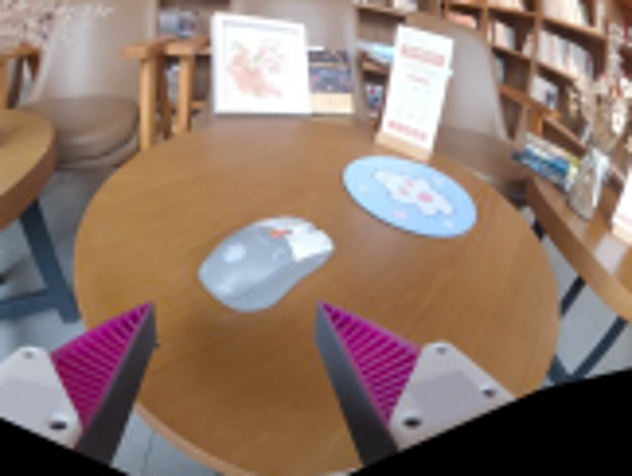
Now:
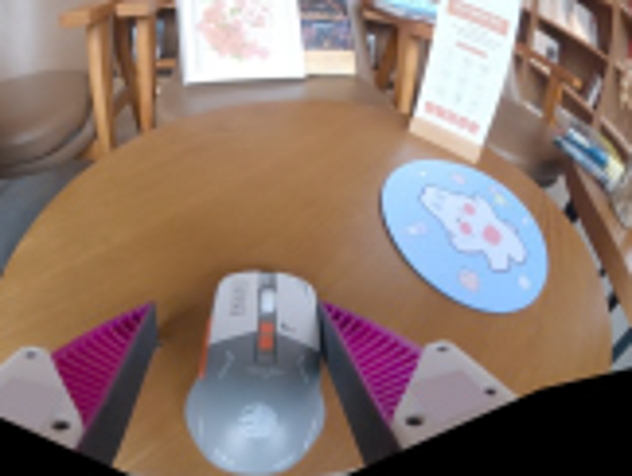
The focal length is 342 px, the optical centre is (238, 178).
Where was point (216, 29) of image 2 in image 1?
[241, 71]
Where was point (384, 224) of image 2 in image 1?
[342, 185]
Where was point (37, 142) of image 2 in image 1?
[93, 144]
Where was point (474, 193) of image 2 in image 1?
[416, 175]
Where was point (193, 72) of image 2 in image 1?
[221, 103]
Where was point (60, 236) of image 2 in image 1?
[138, 175]
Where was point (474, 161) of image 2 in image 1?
[423, 160]
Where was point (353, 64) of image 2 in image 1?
[350, 105]
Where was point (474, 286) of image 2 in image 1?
[403, 219]
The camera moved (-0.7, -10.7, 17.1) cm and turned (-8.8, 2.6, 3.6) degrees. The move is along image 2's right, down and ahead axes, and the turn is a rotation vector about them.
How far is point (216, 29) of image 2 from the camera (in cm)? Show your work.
Match in image 1: (241, 71)
Lens distortion: too large to triangulate
Estimated depth ≈ 69.6 cm
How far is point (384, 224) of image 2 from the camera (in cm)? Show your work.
Match in image 1: (342, 185)
Lens distortion: too large to triangulate
Estimated depth ≈ 27.3 cm
